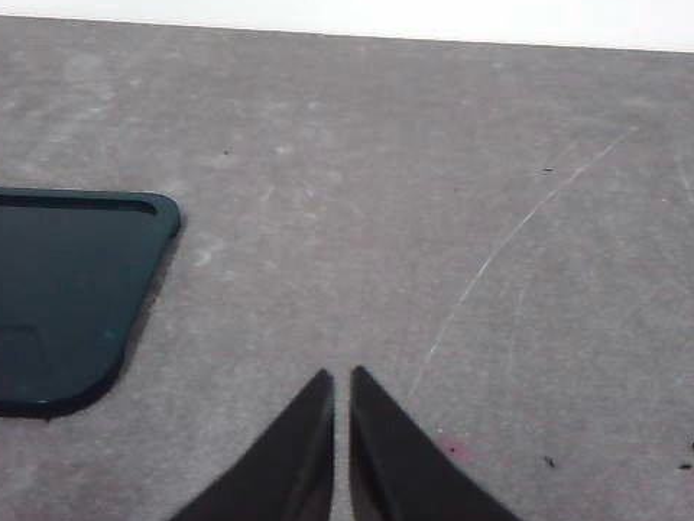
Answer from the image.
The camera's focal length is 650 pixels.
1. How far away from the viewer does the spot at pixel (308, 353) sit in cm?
29.6 cm.
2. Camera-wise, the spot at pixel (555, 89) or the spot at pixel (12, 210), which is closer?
The spot at pixel (12, 210).
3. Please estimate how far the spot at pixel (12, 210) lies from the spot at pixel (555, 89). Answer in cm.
45.5 cm.
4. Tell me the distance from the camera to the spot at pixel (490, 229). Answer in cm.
38.9 cm.
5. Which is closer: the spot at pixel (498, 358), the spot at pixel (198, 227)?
The spot at pixel (498, 358).
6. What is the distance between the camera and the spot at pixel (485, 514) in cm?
7.6 cm.
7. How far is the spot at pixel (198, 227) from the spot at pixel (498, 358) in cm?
18.1 cm.
